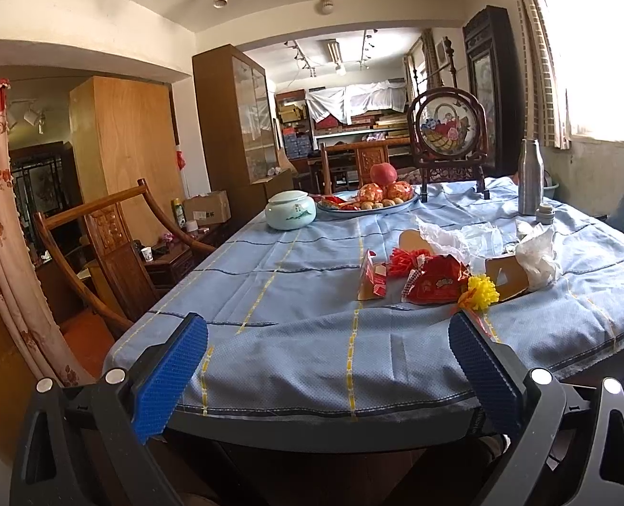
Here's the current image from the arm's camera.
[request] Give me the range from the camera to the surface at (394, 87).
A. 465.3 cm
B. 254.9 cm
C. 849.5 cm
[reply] A.
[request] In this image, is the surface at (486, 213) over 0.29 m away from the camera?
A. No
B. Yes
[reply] B.
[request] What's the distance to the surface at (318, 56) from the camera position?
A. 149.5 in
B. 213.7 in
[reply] A.
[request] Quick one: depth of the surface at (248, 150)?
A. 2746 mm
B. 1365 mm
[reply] A.
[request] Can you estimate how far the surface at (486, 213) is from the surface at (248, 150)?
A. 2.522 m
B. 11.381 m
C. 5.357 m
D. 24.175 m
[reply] A.
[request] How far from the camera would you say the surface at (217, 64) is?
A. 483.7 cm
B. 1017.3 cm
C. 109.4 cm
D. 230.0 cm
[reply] D.
